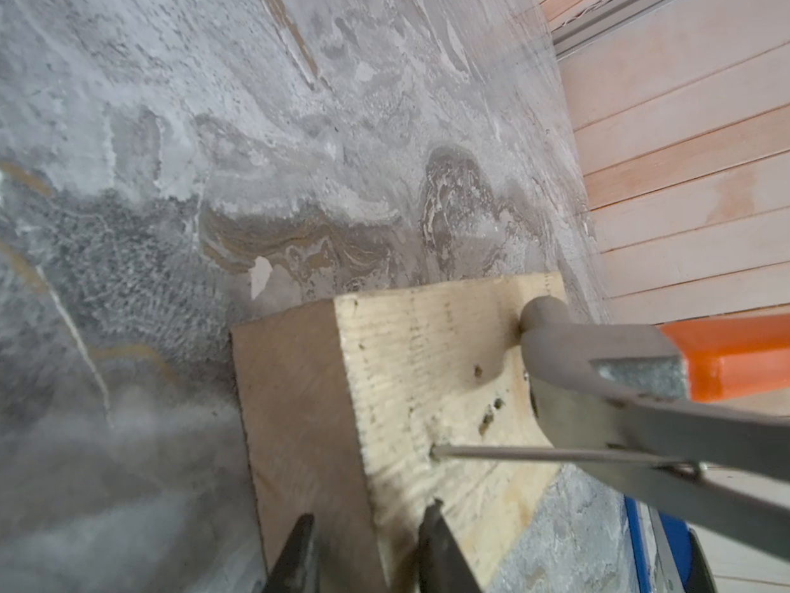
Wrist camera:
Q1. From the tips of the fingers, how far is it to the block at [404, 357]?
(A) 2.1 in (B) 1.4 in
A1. B

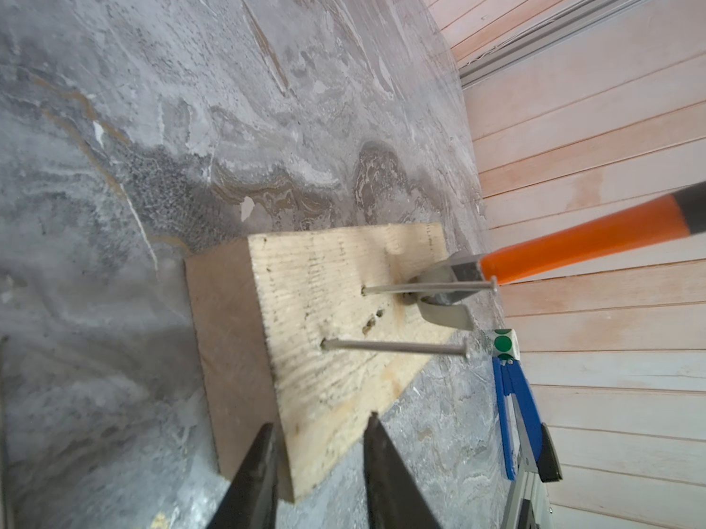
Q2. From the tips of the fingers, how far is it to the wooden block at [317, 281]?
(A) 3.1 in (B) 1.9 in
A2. B

